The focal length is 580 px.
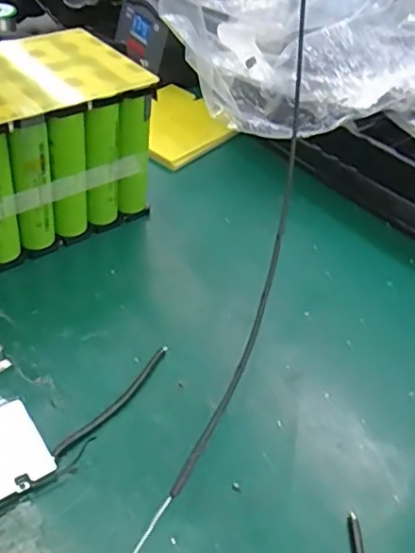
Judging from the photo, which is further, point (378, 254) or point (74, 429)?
point (378, 254)

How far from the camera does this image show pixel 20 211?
0.47m

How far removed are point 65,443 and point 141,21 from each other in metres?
0.59

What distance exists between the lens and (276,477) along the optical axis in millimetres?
391

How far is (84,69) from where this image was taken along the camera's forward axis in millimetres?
493

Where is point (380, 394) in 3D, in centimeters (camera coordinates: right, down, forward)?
(12.9, 8.8, 44.8)

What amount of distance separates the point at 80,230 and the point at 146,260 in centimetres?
7.0

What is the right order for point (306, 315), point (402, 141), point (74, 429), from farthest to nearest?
point (402, 141), point (306, 315), point (74, 429)

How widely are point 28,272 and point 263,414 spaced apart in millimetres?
238

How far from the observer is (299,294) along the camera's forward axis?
51.2cm

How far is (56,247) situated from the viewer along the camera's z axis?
20.62 inches

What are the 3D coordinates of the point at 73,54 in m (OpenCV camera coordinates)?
(-0.124, -0.206, 0.513)

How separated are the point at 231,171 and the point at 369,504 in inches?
15.09

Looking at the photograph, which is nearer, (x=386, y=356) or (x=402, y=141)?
(x=386, y=356)

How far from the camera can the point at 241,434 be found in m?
0.41

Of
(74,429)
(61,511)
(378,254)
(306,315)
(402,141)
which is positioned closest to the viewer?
(61,511)

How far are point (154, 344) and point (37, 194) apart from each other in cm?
16.0

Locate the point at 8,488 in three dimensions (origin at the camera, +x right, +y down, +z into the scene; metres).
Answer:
(-0.122, 0.128, 0.353)

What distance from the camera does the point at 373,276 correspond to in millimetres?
550

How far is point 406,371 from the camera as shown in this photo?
467 millimetres

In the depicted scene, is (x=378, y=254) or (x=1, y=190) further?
(x=378, y=254)

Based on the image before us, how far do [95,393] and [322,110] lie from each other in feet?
1.20

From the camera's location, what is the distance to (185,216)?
0.59 meters
